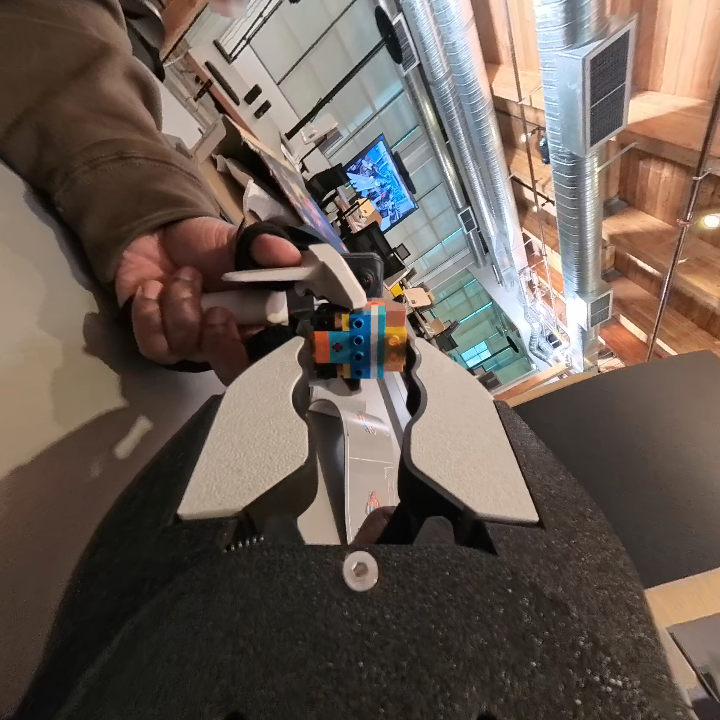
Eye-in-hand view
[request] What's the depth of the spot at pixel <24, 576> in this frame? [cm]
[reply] 11.6 cm
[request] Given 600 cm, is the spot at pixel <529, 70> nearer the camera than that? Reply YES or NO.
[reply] YES
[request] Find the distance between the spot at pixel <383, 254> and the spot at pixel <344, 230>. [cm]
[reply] 149.6 cm
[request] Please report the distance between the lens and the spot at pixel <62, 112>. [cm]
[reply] 20.4 cm
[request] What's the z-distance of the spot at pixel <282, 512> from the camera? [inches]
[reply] 2.8 in
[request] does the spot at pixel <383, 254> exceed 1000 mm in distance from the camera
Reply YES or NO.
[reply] YES
